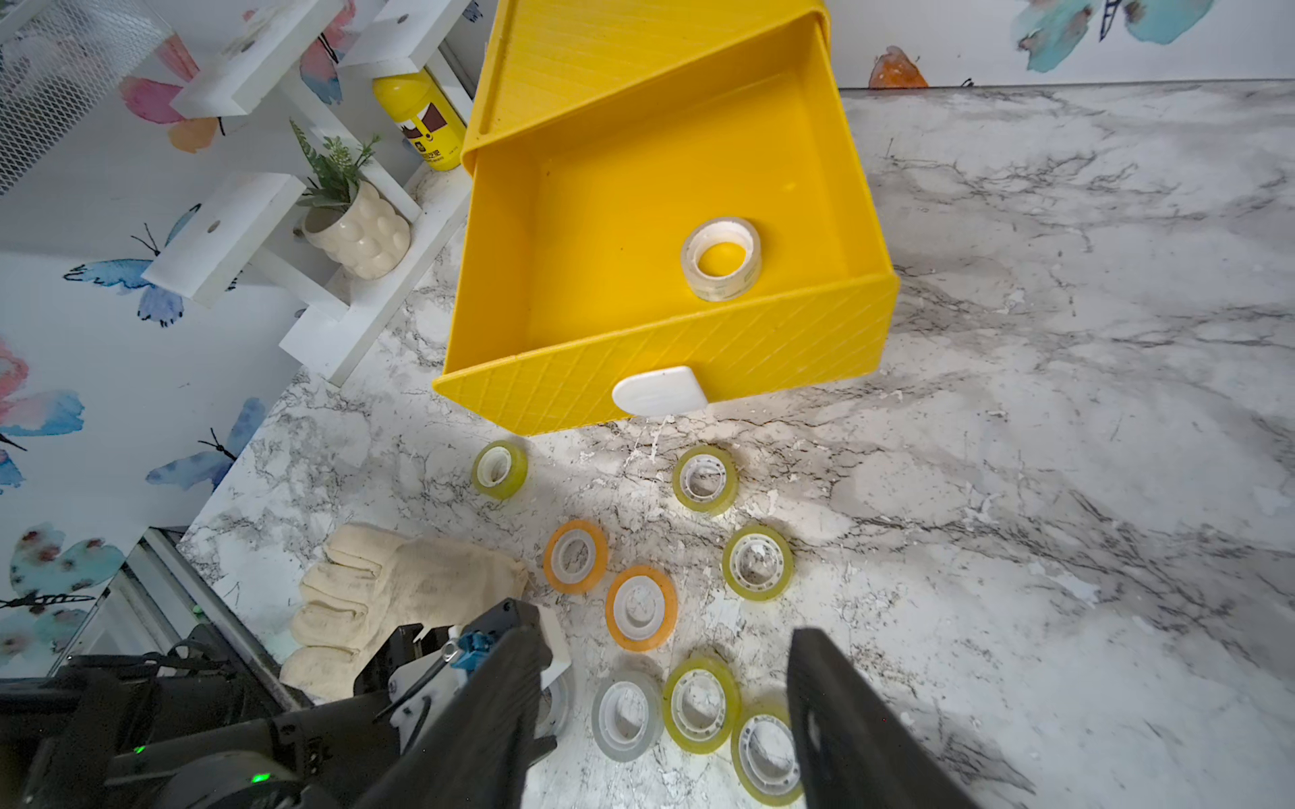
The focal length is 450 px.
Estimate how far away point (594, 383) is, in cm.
19.4
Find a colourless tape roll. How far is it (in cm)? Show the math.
Pixel: (627, 698)
Edge pixels: (591, 719), (661, 713)
Size in the image = √((661 − 591)² + (719 − 713)²) = 70 px
Physical size ≈ 4.7 cm
Distance from the camera = focal length × physical size / size in the image = 450 × 4.7 / 70 = 30.2 cm
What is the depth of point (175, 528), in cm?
58.2
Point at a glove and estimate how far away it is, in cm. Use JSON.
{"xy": [388, 580], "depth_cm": 40.6}
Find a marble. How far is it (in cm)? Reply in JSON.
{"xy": [1027, 501], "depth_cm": 28.3}
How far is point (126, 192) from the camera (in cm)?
49.4
